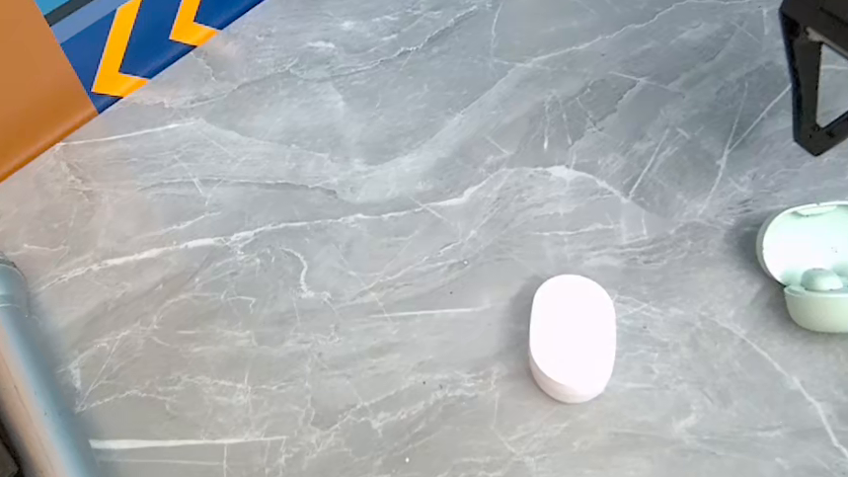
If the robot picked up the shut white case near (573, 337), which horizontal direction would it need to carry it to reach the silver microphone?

left

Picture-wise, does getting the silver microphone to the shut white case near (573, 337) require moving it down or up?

up

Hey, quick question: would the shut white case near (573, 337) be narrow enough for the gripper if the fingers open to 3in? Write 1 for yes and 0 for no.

1

